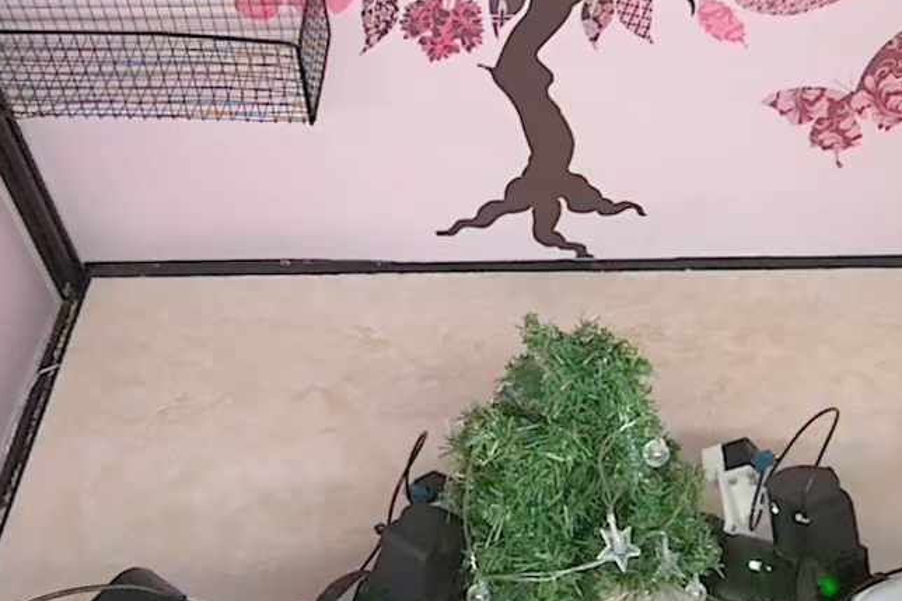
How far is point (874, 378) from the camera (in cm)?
114.0
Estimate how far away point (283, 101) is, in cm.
89.0
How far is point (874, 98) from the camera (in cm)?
113.8
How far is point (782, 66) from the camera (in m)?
1.09
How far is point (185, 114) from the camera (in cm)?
89.4
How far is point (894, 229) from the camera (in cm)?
125.4
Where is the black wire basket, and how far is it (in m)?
(244, 38), 0.829 m
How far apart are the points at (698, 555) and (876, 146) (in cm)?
65.2
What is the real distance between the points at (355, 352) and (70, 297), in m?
0.38
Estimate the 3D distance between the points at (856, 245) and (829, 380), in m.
0.20
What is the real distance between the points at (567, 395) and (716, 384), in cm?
50.9
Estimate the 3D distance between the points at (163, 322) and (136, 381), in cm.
8.5
